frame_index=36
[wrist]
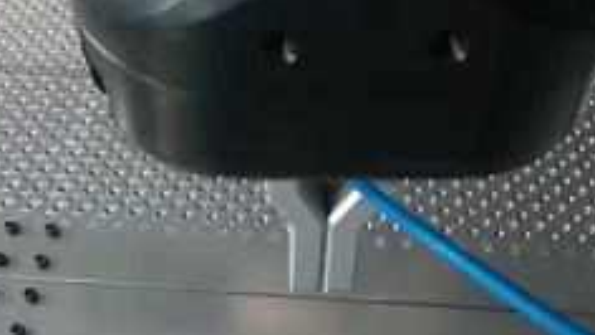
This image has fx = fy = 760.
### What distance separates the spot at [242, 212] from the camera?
58.9 centimeters.

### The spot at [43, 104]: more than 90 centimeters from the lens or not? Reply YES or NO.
NO.

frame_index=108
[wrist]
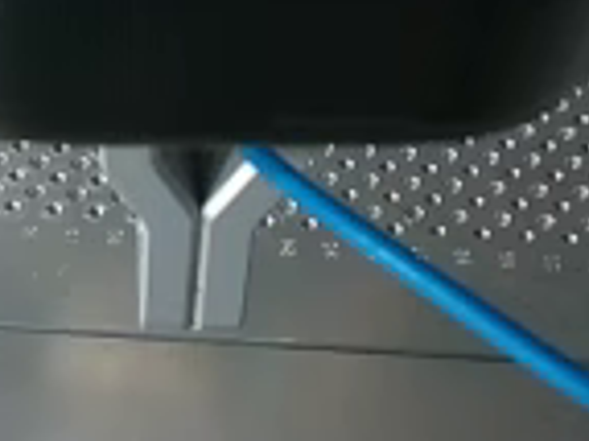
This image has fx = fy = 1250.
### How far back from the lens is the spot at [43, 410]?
50.6 centimeters.

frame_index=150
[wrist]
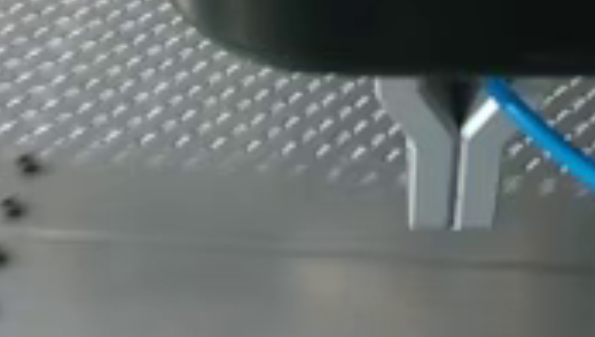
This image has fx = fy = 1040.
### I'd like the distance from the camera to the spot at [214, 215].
56.2 centimeters.

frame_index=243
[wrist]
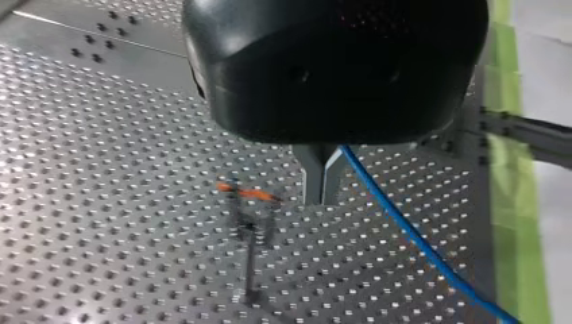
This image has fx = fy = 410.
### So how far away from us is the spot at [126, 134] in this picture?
46.2 centimeters.

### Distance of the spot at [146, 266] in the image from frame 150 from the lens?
54.0 centimeters.

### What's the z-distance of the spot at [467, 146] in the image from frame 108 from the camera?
64.1 centimeters.

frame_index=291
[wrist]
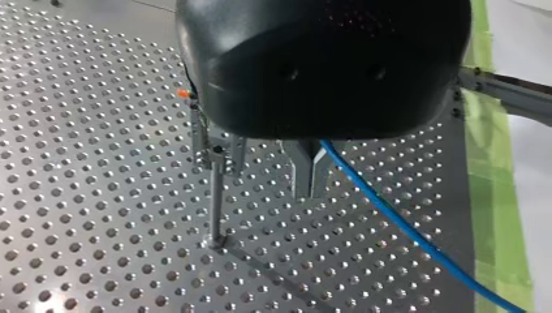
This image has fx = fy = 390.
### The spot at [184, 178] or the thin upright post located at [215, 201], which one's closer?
The thin upright post located at [215, 201].

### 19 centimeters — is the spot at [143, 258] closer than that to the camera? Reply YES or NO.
NO.

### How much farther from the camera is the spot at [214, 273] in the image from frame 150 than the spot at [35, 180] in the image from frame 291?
19.8 centimeters.

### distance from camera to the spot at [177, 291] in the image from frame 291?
30.4 centimeters.

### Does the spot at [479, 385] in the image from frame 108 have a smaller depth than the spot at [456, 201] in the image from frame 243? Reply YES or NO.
NO.

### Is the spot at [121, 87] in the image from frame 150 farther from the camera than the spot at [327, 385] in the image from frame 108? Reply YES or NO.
YES.

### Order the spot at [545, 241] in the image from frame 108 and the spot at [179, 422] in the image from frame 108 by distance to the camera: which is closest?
The spot at [179, 422] in the image from frame 108.

